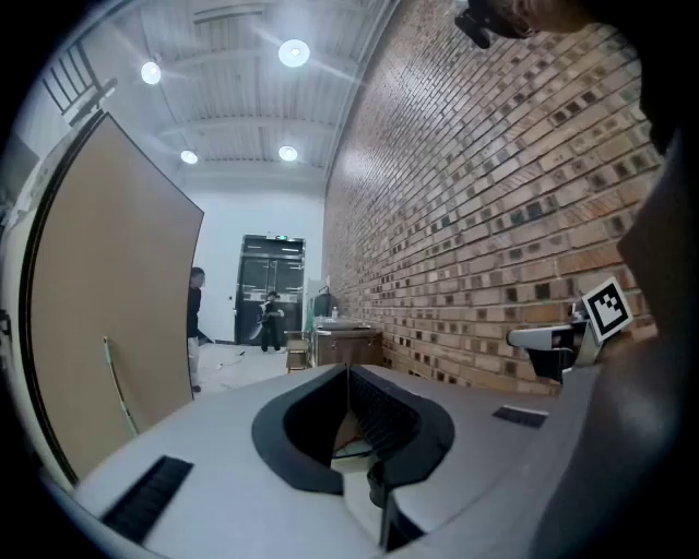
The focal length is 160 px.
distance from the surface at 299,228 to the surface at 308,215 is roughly 1.6 feet
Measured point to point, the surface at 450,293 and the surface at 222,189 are 19.7 feet apart.
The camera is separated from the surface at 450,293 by 2.2 feet.
